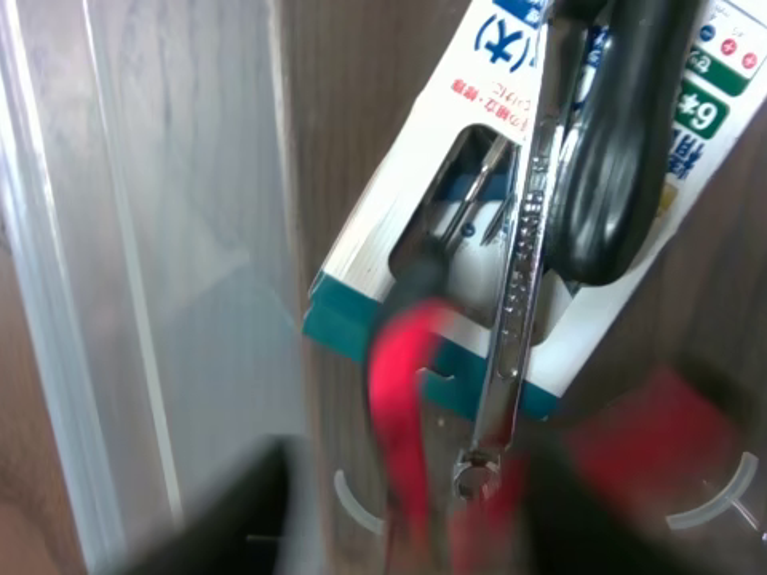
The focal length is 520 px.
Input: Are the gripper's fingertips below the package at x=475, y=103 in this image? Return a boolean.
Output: True
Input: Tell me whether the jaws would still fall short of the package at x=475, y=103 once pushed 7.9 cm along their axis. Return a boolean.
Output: False
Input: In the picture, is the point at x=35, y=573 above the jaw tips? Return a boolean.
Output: False
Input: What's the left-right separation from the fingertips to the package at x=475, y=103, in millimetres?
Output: Right: 18 mm
